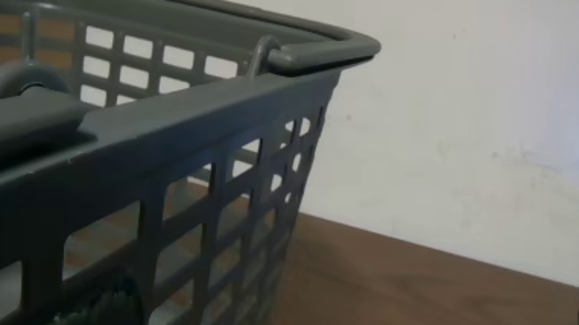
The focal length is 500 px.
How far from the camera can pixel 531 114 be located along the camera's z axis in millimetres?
552

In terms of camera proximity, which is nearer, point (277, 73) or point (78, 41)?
point (277, 73)

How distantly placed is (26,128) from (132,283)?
1.53 inches

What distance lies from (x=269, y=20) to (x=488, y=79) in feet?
1.10

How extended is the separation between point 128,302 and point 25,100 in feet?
0.14

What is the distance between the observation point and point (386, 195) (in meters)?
0.65

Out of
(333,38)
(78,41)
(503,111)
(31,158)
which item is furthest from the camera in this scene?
(503,111)

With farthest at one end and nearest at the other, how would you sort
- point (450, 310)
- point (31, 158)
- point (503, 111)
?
point (503, 111)
point (450, 310)
point (31, 158)

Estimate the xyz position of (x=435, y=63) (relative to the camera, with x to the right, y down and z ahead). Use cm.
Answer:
(17.6, -12.0, 57.4)

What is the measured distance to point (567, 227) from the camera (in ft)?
1.89

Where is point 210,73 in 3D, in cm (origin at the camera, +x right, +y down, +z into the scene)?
(-5.5, -6.4, 36.0)

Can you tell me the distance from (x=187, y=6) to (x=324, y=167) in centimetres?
35.6

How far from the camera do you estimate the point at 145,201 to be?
4.49 inches

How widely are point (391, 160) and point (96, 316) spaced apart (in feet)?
1.86

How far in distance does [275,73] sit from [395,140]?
46.9cm

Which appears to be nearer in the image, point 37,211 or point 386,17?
point 37,211

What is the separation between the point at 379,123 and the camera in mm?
621

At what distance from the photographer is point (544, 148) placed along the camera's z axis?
55.8 centimetres

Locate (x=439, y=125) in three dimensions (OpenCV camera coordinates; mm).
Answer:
(187, -46, 594)

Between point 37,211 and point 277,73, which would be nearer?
point 37,211

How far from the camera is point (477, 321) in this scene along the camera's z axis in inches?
19.99

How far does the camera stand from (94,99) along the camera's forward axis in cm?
41.0

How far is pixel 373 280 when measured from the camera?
1.834ft
